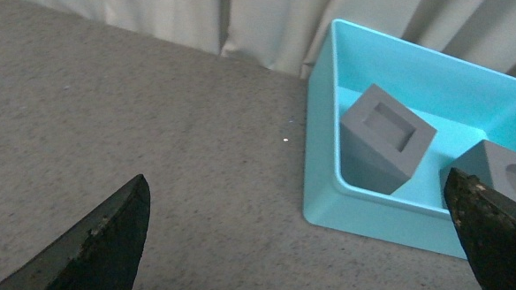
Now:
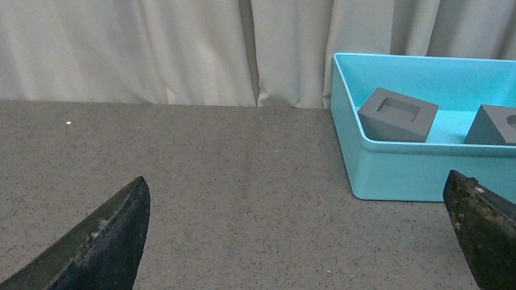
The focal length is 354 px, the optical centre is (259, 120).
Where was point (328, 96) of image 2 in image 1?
[310, 65]
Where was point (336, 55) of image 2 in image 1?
[335, 21]
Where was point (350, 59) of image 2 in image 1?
[351, 31]
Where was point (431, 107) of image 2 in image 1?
[428, 131]
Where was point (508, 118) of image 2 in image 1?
[507, 166]
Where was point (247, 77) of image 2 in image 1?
[215, 18]
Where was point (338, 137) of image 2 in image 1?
[307, 127]
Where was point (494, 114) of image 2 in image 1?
[494, 155]
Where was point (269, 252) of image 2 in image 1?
[181, 282]
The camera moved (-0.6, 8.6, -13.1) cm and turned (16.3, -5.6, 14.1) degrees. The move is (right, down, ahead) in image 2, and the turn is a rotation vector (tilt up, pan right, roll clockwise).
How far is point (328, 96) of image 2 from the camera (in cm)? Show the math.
In image 1: (310, 65)
Lens distortion: small
Corrected for the turn = (310, 65) rotated by (-16.3, 5.6, -14.1) degrees = (342, 150)
Shift in y = 150 - 96 = 54 px
Pixels from centre = 150 - 120 = 30 px
Depth = (focal length × move down - pixels from centre × move ahead) / shift = (354 × 8.6 - 30 × (-13.1)) / 54 = (3044.4 - (-393)) / 54 = 3437.4 / 54 = 63.7 cm
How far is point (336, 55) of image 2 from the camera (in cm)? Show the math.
In image 1: (335, 21)
Lens distortion: small
Corrected for the turn = (335, 21) rotated by (-16.3, 5.6, -14.1) degrees = (354, 103)
Shift in y = 103 - 55 = 48 px
Pixels from centre = 103 - 120 = -17 px
Depth = (focal length × move down - pixels from centre × move ahead) / shift = (354 × 8.6 - (-17) × (-13.1)) / 48 = (3044.4 - 222.7) / 48 = 2821.7 / 48 = 58.8 cm
